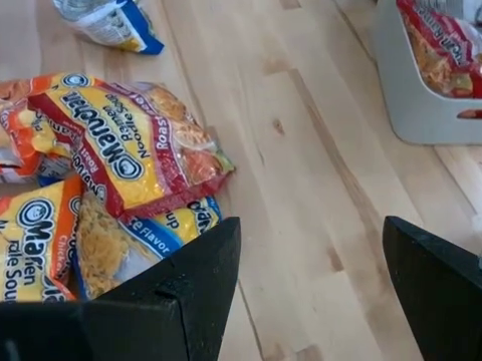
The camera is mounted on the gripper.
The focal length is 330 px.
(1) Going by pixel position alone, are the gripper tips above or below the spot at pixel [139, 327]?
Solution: Above.
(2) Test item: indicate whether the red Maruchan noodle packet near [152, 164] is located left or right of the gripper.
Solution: Left.
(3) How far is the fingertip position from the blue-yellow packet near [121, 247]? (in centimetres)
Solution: Around 17.5 centimetres.
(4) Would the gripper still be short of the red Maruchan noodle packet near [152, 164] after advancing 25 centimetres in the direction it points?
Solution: No.
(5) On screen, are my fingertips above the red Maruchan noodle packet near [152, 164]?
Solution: No.
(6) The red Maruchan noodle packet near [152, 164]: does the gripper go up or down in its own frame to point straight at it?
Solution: Down.
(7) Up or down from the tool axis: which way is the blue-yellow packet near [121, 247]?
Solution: Down.
